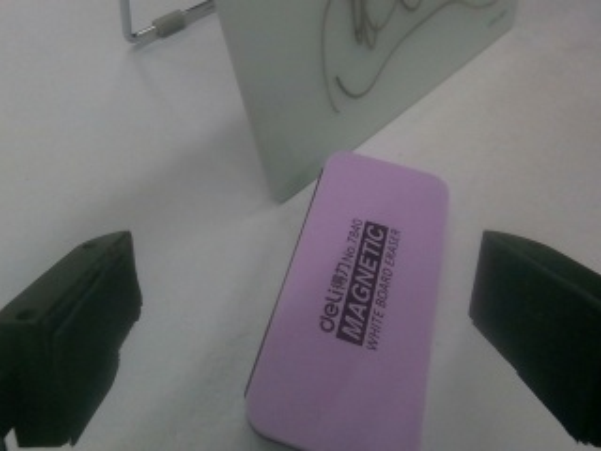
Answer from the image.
| sensor-to-purple eraser seen at (363, 301) distance | 5 in |
| point (85, 100) depth from viewpoint | 8 in |
| Euclidean distance the board seen at (352, 85) to the purple eraser seen at (363, 301) | 4 in |
| closer to camera (the board seen at (352, 85) vs point (132, 290)) | point (132, 290) |
| distance point (85, 100) to point (228, 68) | 3 in |
| point (132, 290) ↔ point (12, 245) distance | 5 in |
